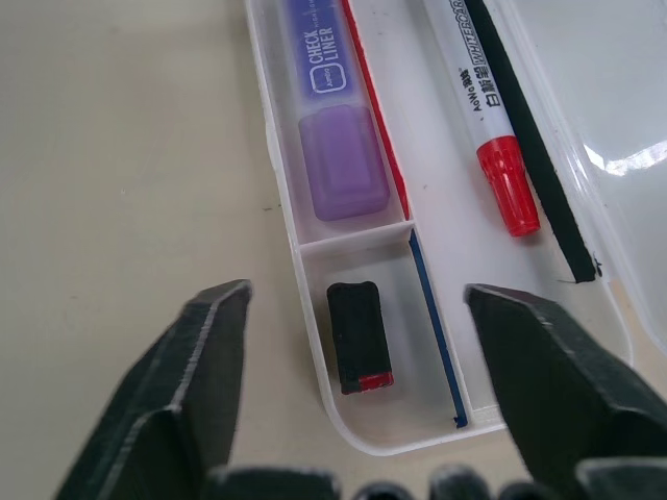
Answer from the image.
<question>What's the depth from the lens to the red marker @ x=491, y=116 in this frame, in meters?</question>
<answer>0.136</answer>
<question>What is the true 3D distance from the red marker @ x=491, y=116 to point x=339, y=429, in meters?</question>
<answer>0.111</answer>
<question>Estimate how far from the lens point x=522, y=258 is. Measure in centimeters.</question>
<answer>13.3</answer>
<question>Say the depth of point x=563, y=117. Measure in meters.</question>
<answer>0.138</answer>
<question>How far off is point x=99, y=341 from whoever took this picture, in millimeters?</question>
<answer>131</answer>
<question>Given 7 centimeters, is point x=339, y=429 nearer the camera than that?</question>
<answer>no</answer>
